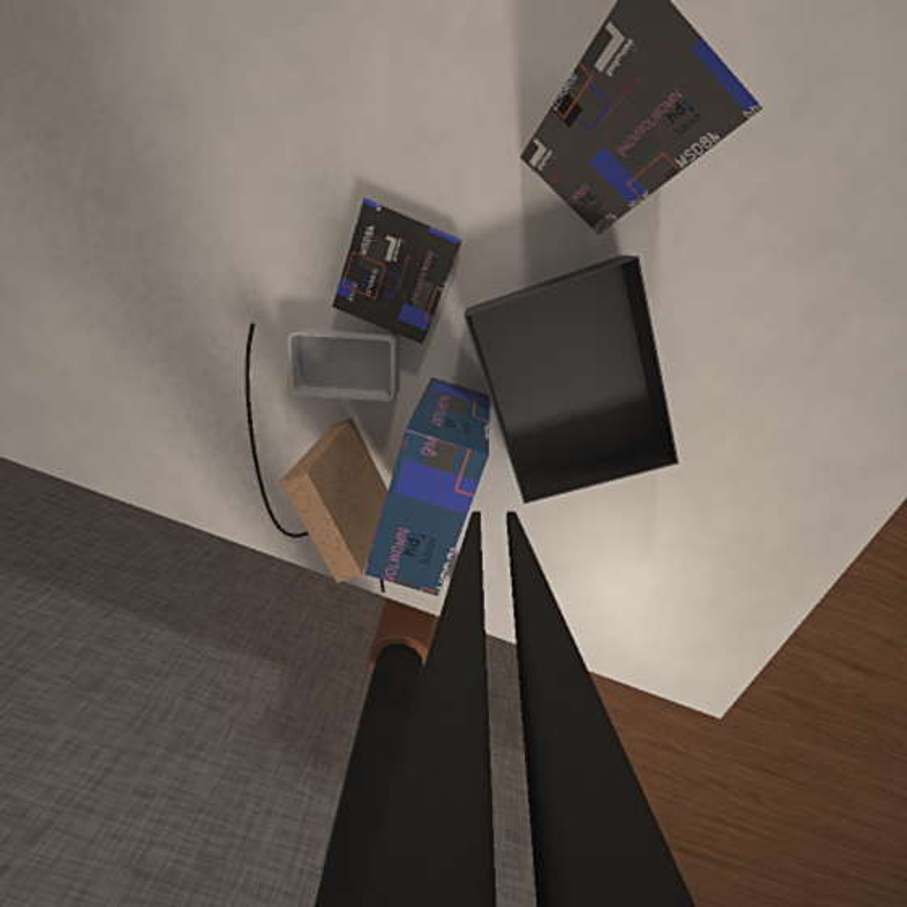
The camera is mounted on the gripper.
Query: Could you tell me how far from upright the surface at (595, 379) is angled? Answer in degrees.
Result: 90°
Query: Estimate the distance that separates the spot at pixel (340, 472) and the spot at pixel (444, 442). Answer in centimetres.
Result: 15.8cm
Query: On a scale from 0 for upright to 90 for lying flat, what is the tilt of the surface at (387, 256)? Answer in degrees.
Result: 90°
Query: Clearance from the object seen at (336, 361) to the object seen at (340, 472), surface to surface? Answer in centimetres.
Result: 3.2cm
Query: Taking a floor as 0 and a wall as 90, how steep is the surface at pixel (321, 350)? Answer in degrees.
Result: 0°
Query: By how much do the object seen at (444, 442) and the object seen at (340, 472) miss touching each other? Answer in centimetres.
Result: 1.5cm
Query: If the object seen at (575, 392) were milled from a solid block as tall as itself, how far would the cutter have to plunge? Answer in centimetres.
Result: 6.4cm
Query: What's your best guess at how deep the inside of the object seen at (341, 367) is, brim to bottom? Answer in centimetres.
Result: 3.2cm
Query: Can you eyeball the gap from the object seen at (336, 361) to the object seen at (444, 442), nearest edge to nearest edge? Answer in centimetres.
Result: 3.1cm
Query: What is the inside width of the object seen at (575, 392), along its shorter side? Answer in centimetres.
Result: 15.9cm
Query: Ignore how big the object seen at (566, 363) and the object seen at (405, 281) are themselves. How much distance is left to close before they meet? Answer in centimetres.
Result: 3.0cm
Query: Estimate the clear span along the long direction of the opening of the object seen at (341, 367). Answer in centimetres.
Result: 10.7cm
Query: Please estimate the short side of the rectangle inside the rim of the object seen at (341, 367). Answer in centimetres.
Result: 6.2cm
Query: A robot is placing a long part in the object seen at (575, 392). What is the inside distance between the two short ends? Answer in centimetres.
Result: 20.5cm
